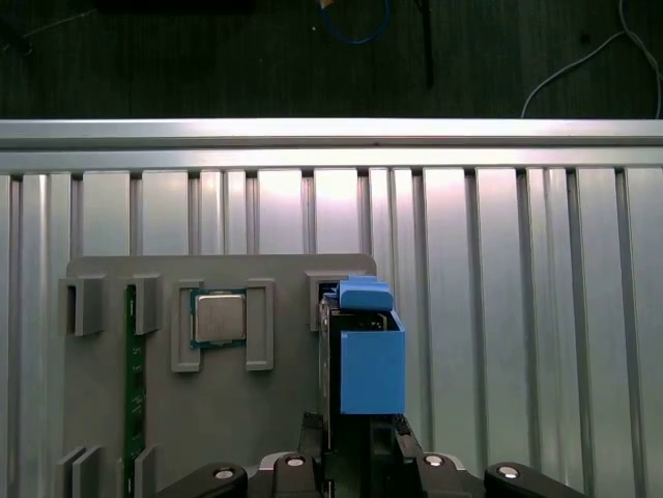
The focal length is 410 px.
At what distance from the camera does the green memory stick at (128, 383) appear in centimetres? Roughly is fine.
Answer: From where the picture was taken, the green memory stick at (128, 383) is about 25 cm away.
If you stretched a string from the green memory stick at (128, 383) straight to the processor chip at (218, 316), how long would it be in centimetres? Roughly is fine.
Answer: The straight-line distance between the green memory stick at (128, 383) and the processor chip at (218, 316) is 6 cm.
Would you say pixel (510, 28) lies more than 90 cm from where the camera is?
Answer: Yes.
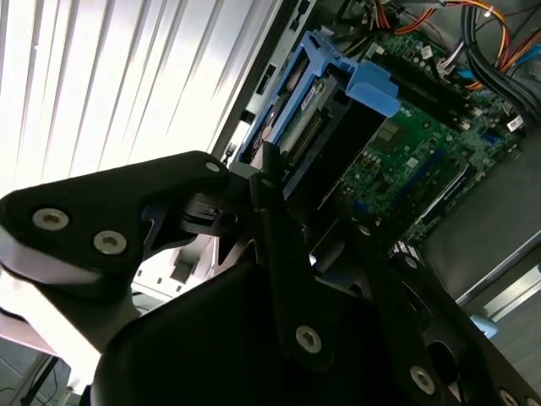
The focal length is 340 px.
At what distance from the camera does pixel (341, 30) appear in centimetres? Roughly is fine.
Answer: From where the picture was taken, pixel (341, 30) is about 39 cm away.
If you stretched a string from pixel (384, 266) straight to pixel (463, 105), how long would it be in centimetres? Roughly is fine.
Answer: The straight-line distance between pixel (384, 266) and pixel (463, 105) is 41 cm.
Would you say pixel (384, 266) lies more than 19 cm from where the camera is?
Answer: No.
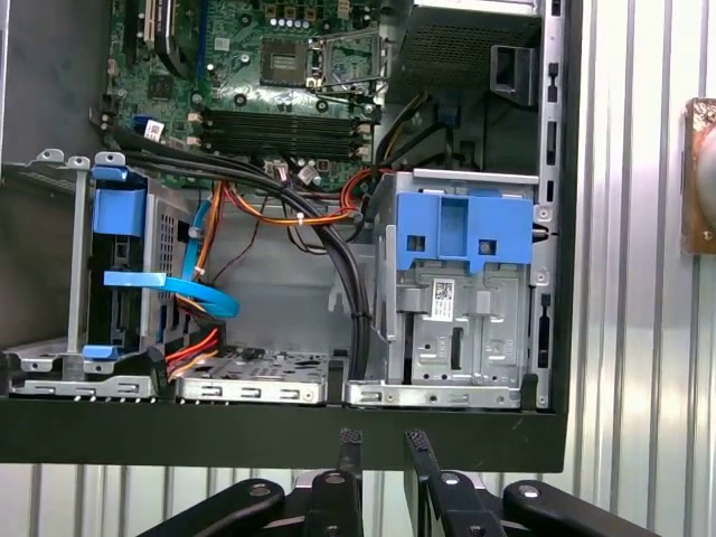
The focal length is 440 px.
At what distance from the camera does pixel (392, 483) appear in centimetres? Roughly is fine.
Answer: From where the picture was taken, pixel (392, 483) is about 43 cm away.
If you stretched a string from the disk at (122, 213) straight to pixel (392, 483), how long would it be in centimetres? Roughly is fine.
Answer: The straight-line distance between the disk at (122, 213) and pixel (392, 483) is 34 cm.
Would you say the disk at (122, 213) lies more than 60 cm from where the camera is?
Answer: No.
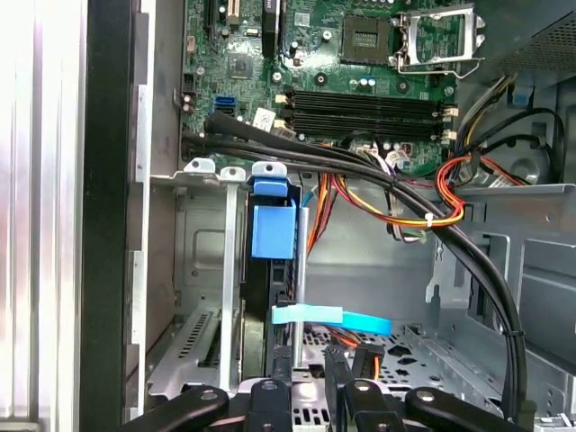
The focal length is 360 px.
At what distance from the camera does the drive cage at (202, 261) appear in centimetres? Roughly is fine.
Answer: From where the picture was taken, the drive cage at (202, 261) is about 33 cm away.
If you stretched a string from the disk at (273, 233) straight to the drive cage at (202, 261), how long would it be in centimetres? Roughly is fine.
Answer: The straight-line distance between the disk at (273, 233) and the drive cage at (202, 261) is 17 cm.
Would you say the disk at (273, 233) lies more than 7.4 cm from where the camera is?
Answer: Yes.
